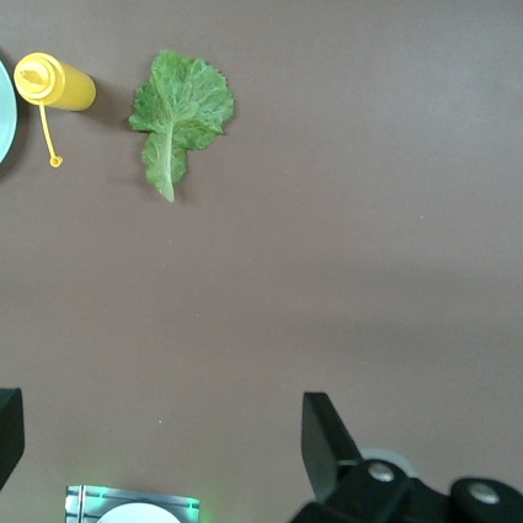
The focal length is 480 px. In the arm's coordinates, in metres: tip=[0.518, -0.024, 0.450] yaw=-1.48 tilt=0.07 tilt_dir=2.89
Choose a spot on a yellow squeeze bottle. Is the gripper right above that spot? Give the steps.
Yellow squeeze bottle: pixel (46, 83)
Where the gripper would land: (195, 211)
Error right in the image ≈ -0.133 m
Error up in the image ≈ 0.142 m
Image right, in the arm's axes = (cos(yaw), sin(yaw)) = (cos(-1.48), sin(-1.48)) = (0.091, -0.996)
Image up, in the arm's axes = (-sin(yaw), cos(yaw)) = (0.996, 0.091)
Move = error right × image right + error up × image up = -0.133 × (0.091, -0.996) + 0.142 × (0.996, 0.091) = (0.129, 0.145) m
Goal = tip + move = (0.518, -0.024) + (0.129, 0.145) = (0.647, 0.121) m
Length of the move = √(0.129² + 0.145²) = 0.194 m
Lined up (within 0.02 m)? 0.194 ≥ 0.02, so no
